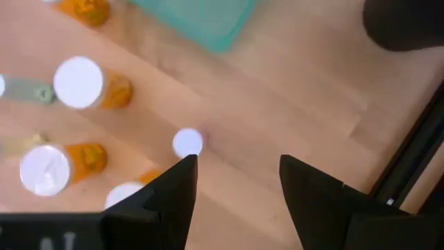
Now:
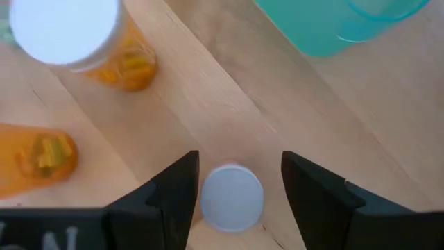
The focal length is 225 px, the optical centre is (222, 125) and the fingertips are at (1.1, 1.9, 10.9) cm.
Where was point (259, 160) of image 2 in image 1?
[211, 126]
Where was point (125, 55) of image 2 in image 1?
[112, 90]
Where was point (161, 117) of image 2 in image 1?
[145, 117]
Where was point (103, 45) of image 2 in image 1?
[101, 90]
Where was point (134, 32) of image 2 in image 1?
[112, 76]
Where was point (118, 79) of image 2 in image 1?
[111, 103]
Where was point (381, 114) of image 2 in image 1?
[276, 74]
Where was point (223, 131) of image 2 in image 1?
[183, 114]
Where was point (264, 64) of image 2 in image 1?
[194, 66]
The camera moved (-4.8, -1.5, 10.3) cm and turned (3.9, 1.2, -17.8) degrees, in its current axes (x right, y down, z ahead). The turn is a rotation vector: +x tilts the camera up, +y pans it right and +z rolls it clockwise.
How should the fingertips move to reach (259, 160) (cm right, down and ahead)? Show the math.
Same point in image 1: (211, 126)
Lens distortion: small
With the camera's turn undone = (211, 126) rotated by (-3.9, -1.2, 17.8) degrees = (204, 137)
Parallax in x = 204 - 259 = -55 px
Pixels from centre = 204 - 222 = -18 px
Depth = (focal length * move right - pixels from centre * move ahead) / parallax = (225 * (-4.8) - (-18) * 10.3) / (-55) = (-1080 - (-185.4)) / (-55) = -894.6 / (-55) = 16.3 cm
Right of the camera = (x - centre x) * depth / focal length = (259 - 222) * 16.3 / 225 = 2.7 cm
Down from the camera = (y - centre y) * depth / focal length = (160 - 125) * 16.3 / 225 = 2.5 cm
Offset = (right, down, depth) - fingertips = (2.7, 2.5, 16.3) - (1.1, 1.9, 10.9) = (1.6, 0.6, 5.4) cm
If I closed now, would that point be between the fingertips? no
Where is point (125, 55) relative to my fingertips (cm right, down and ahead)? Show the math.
Same point in image 1: (112, 90)
Lens distortion: small, but the parallax is too slight for a reliable depth
Depth by eye ~ 11.4 cm
Right of the camera = (x - centre x) * depth / focal length = (125 - 222) * 11.4 / 225 = -4.9 cm
Down from the camera = (y - centre y) * depth / focal length = (55 - 125) * 11.4 / 225 = -3.5 cm
Offset = (right, down, depth) - fingertips = (-4.9, -3.5, 11.4) - (1.1, 1.9, 10.9) = (-6.0, -5.4, 0.5) cm
If I closed now, would that point be between the fingertips? no
